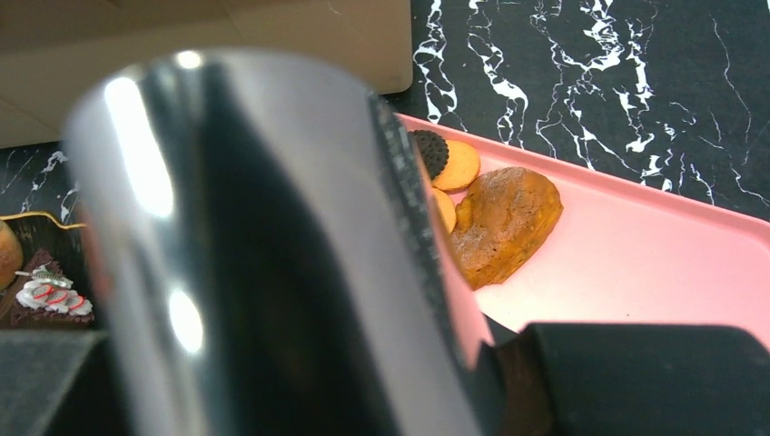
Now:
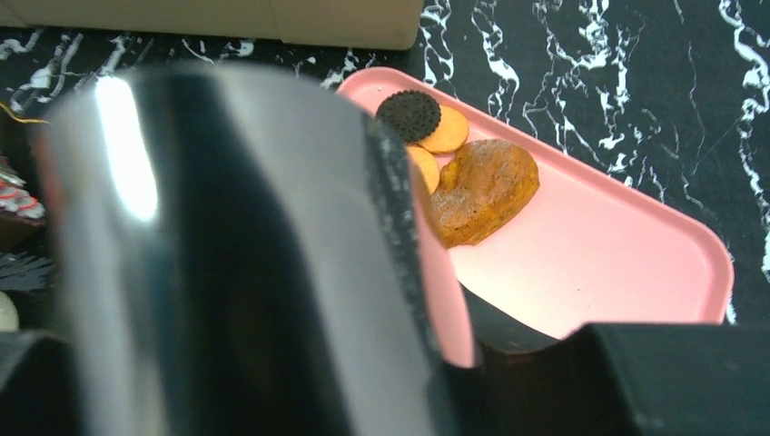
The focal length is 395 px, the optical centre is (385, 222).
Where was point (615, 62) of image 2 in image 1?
[630, 58]
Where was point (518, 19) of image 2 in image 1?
[516, 35]
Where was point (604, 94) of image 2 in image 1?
[623, 95]
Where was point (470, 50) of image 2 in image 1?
[471, 77]
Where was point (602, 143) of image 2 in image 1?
[629, 147]
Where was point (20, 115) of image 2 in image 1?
[69, 219]
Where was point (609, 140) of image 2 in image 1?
[637, 142]
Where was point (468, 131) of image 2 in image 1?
[479, 162]
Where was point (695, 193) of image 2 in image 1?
[751, 184]
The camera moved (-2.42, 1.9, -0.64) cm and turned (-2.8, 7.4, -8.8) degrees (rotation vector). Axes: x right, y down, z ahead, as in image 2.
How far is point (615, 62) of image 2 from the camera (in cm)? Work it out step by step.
In image 1: (630, 58)
Lens distortion: small
With the camera's turn undone = (630, 58) rotated by (2.8, -7.4, 8.8) degrees = (590, 82)
Disparity in x = 590 - 615 = -25 px
Pixels from centre = 590 - 385 = 205 px
Depth = (focal length * move right - pixels from centre * move ahead) / disparity = (395 * (-2.42) - 205 * (-0.64)) / (-25) = (-955.9 - (-131.2)) / (-25) = -824.7 / (-25) = 33.0 cm
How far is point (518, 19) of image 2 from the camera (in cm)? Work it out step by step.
In image 1: (516, 35)
Lens distortion: small
With the camera's turn undone = (516, 35) rotated by (2.8, -7.4, 8.8) degrees = (492, 37)
Disparity in x = 492 - 518 = -26 px
Pixels from centre = 492 - 385 = 107 px
Depth = (focal length * move right - pixels from centre * move ahead) / disparity = (395 * (-2.42) - 107 * (-0.64)) / (-26) = (-955.9 - (-68.48)) / (-26) = -887.42 / (-26) = 34.1 cm
